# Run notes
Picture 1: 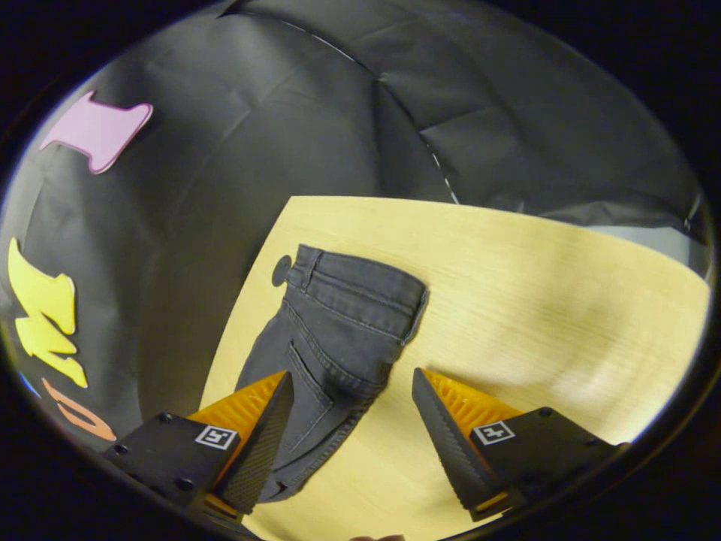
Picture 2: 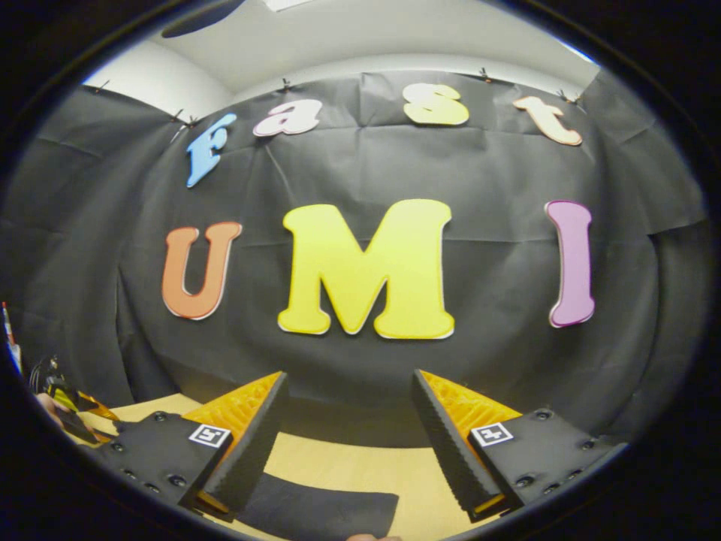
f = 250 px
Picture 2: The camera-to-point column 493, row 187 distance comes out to 47.9cm.
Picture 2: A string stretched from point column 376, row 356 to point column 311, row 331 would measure 14.7cm.
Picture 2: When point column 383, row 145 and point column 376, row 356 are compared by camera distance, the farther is point column 383, row 145.
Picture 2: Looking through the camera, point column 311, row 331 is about 48.0cm away.
